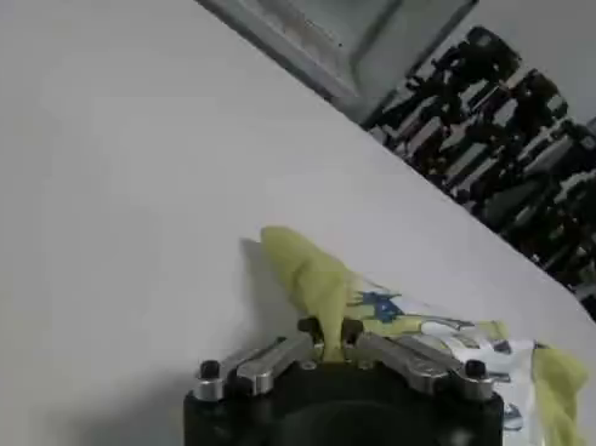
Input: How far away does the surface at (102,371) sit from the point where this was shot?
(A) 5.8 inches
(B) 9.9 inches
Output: (A) 5.8 inches
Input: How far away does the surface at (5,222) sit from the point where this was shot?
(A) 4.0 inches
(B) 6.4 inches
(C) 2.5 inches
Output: (B) 6.4 inches
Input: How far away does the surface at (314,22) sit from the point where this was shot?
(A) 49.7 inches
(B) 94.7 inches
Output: (A) 49.7 inches
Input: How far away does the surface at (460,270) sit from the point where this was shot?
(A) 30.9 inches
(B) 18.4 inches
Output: (B) 18.4 inches
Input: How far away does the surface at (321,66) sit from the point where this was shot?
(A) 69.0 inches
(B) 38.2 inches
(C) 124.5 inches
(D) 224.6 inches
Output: (B) 38.2 inches
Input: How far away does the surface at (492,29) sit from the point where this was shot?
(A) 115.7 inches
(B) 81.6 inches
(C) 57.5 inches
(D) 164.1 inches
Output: (C) 57.5 inches
